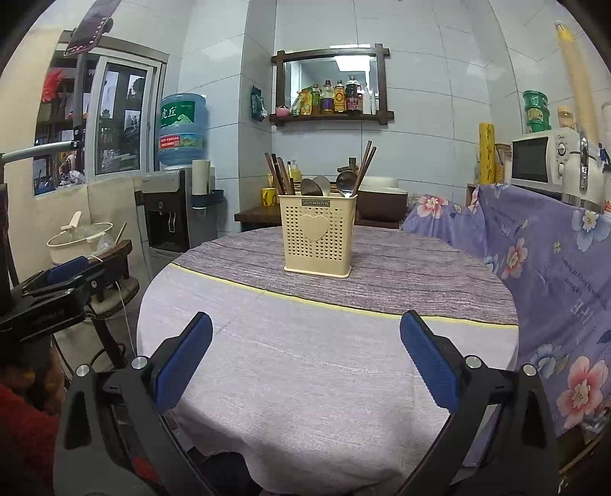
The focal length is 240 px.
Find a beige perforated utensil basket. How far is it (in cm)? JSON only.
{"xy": [317, 224], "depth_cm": 42.8}
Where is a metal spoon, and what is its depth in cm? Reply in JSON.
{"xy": [346, 179], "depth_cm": 44.0}
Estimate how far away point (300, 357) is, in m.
0.247
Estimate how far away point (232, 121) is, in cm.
107.4
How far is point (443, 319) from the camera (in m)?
0.290
